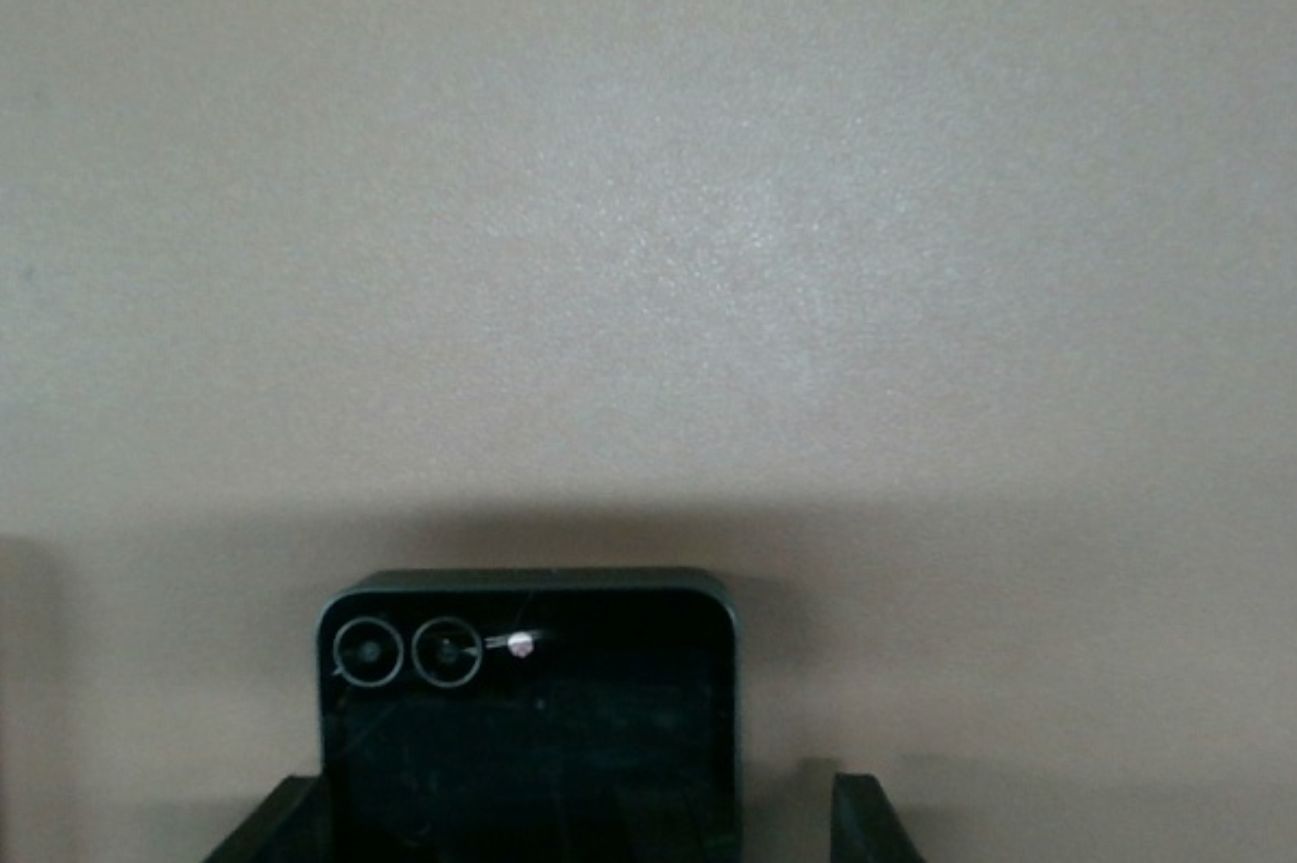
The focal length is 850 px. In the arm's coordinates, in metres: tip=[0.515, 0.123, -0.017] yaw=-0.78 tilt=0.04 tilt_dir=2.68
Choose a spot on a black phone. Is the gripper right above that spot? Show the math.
Black phone: at (530, 731)
Where the gripper would land: (583, 793)
Error right in the image ≈ -0.006 m
Error up in the image ≈ 0.021 m
Image right, in the arm's axes = (cos(yaw), sin(yaw)) = (cos(-0.78), sin(-0.78)) = (0.711, -0.703)
Image up, in the arm's axes = (-sin(yaw), cos(yaw)) = (0.703, 0.711)
Move = error right × image right + error up × image up = -0.006 × (0.711, -0.703) + 0.021 × (0.703, 0.711) = (0.010, 0.019) m
New position = tip + move = (0.515, 0.123) + (0.010, 0.019) = (0.525, 0.142) m
Length of the move = √(0.010² + 0.019²) = 0.021 m
Lined up (within 0.02 m)? 0.021 ≥ 0.02, so no
